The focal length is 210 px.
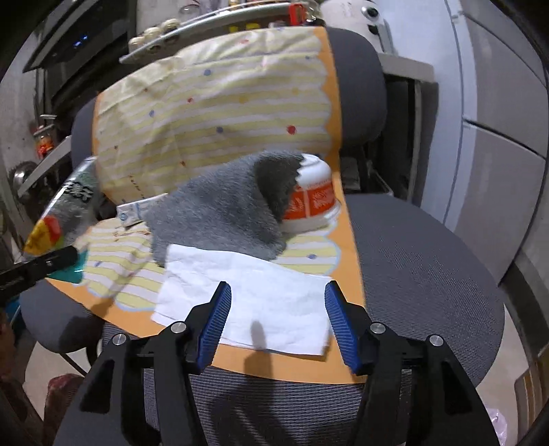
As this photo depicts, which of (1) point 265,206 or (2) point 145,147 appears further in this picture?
(2) point 145,147

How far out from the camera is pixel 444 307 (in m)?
0.134

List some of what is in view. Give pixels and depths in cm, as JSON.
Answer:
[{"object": "office chair", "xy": [422, 268], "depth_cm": 17.7}, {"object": "striped chair mat", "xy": [213, 113], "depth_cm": 30.9}, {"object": "white napkin", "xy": [250, 298], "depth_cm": 16.1}]

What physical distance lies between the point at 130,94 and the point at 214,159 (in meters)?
0.281

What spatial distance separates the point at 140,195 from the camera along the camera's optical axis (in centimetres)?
42.3

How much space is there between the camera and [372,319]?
0.145 meters

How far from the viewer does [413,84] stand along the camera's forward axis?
326 millimetres

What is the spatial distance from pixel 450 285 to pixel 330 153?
11.52 inches

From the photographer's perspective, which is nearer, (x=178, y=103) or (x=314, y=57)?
(x=314, y=57)

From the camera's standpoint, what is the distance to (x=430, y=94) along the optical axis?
1.142 feet

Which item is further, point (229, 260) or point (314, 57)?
point (314, 57)

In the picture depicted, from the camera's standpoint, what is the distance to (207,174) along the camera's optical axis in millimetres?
246

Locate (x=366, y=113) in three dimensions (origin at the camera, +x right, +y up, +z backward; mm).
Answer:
(157, 212, -304)

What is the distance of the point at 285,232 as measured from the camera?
0.881 feet

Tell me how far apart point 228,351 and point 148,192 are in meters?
0.419

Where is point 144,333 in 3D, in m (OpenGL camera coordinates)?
(-0.114, -0.086, -0.142)

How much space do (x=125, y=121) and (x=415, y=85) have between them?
67.1 cm

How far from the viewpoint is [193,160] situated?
354mm
